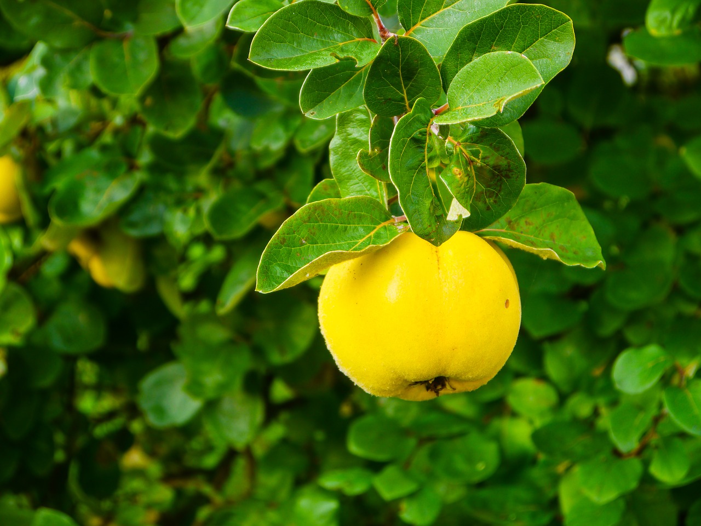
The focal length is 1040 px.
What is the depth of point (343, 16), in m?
0.44
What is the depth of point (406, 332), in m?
0.43
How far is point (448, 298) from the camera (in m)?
0.43
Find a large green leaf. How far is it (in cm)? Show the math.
Pixel: (325, 239)
Opposite edges: (258, 270), (386, 210)
Span in pixels = sqrt((386 - 258)^2 + (270 - 210)^2) = 141 px
Physical span: about 5.7 cm
Depth = focal length * physical span / span in pixels = 1040 * 5.7 / 141 = 42.0 cm
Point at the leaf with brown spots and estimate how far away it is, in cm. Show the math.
Pixel: (548, 227)
Opposite edges: (507, 213), (600, 247)
Span in pixels = sqrt((600 - 507)^2 + (247 - 213)^2) = 99 px
Physical span: about 4.4 cm
Depth = focal length * physical span / span in pixels = 1040 * 4.4 / 99 = 46.2 cm
